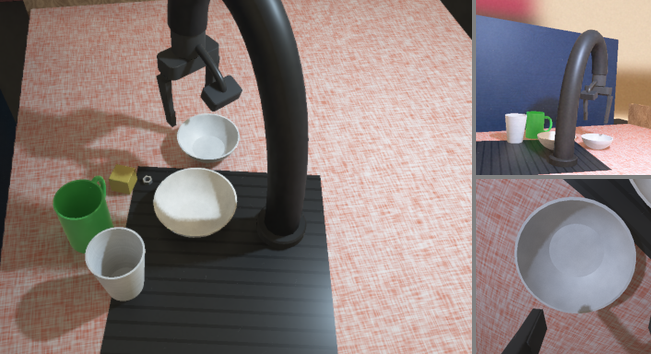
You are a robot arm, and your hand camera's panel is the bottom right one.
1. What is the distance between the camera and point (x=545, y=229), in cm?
approximately 18.4 centimeters
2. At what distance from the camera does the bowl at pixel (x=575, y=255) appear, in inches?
approximately 7.8 inches
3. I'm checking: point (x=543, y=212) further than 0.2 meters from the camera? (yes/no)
no
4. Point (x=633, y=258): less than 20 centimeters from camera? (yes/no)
yes
